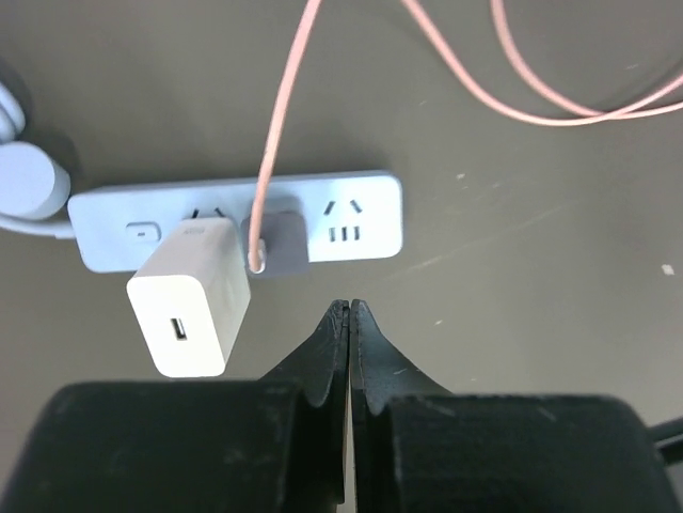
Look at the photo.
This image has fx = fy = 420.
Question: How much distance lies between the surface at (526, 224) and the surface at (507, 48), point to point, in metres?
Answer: 0.096

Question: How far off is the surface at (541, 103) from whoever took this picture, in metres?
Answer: 0.219

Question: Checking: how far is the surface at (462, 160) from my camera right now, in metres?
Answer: 0.230

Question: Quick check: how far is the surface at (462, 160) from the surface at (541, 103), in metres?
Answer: 0.050

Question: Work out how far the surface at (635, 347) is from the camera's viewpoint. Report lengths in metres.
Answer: 0.271

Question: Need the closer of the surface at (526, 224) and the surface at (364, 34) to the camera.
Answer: surface at (364, 34)

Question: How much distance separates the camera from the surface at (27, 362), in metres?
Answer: 0.279

